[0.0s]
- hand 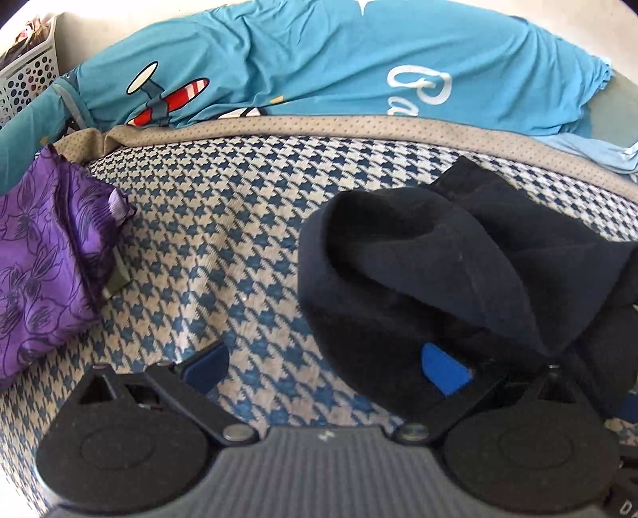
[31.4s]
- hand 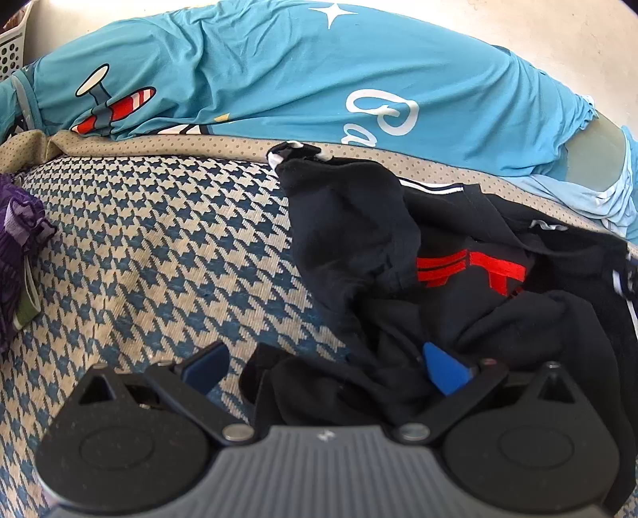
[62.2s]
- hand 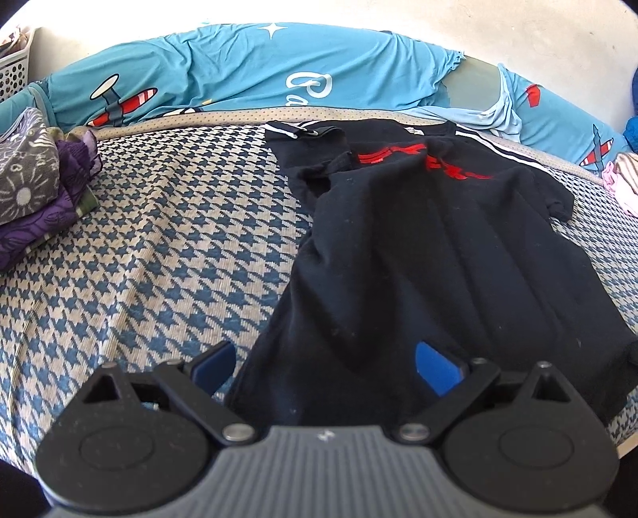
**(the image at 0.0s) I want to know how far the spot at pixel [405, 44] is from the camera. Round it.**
26 centimeters

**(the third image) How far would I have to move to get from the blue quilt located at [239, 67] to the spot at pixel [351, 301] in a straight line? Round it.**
45 centimeters

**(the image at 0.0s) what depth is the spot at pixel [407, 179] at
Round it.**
27 centimeters

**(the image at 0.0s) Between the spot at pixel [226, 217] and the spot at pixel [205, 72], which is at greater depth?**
The spot at pixel [205, 72]

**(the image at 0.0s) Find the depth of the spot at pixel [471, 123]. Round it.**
30 centimeters

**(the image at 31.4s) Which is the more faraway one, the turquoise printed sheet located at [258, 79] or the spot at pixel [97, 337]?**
The turquoise printed sheet located at [258, 79]

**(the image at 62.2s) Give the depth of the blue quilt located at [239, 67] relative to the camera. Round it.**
40 centimeters

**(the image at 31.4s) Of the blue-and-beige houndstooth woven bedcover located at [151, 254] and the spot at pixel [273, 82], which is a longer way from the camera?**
The spot at pixel [273, 82]

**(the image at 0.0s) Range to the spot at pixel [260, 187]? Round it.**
28 centimeters

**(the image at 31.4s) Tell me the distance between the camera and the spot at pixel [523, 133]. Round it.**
26 centimeters

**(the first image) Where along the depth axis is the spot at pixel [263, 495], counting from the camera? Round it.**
4 centimeters

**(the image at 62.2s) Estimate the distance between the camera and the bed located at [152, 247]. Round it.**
22 centimeters

